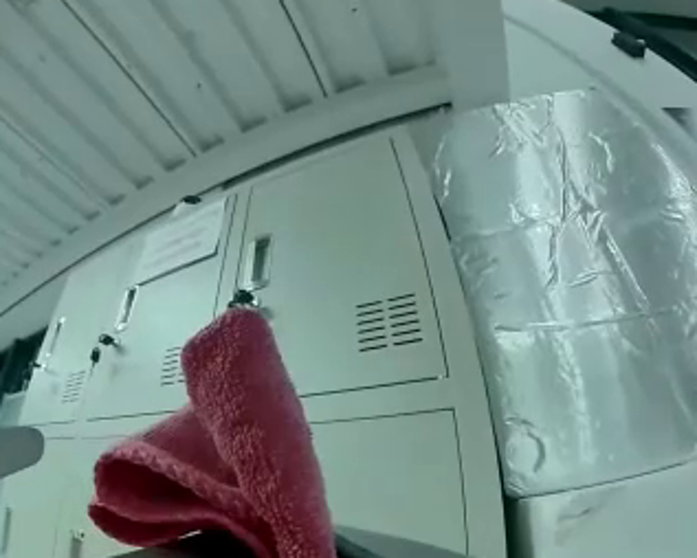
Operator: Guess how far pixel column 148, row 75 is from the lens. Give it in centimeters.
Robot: Its depth is about 129.5 cm.
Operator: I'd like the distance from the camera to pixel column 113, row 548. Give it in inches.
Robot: That's 10.3 in.
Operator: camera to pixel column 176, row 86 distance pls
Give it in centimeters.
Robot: Somewhere near 137.3 cm.
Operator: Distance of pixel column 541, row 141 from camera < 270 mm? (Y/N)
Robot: N
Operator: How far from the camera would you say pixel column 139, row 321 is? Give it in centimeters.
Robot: 49.8 cm, roughly.
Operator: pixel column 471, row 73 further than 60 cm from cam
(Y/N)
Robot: Y
